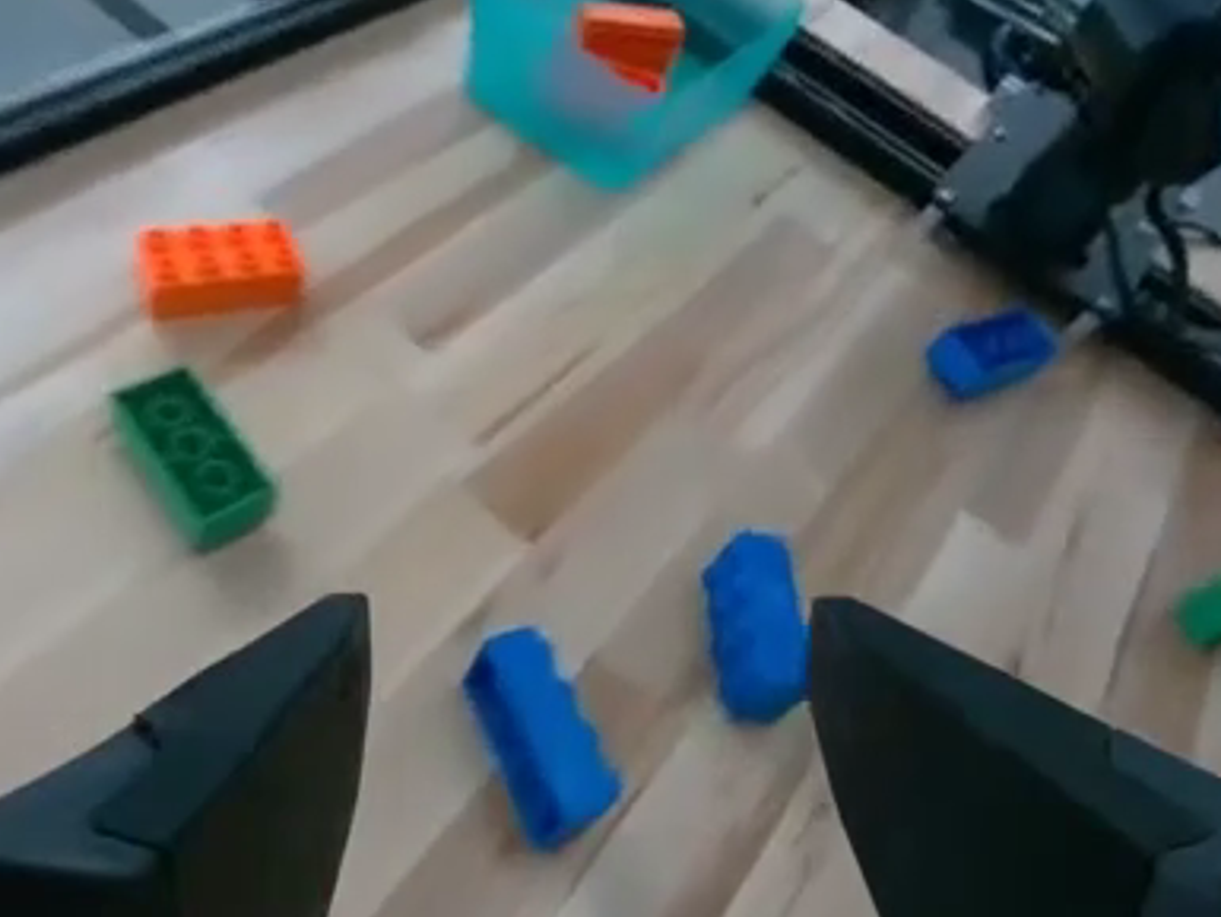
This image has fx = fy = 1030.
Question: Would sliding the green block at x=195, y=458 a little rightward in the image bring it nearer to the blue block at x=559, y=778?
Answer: yes

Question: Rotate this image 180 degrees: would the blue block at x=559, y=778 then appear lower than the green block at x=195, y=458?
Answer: no

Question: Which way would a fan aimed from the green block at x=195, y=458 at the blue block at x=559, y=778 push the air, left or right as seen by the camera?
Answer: right

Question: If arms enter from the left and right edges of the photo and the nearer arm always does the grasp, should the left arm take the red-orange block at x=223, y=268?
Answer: yes

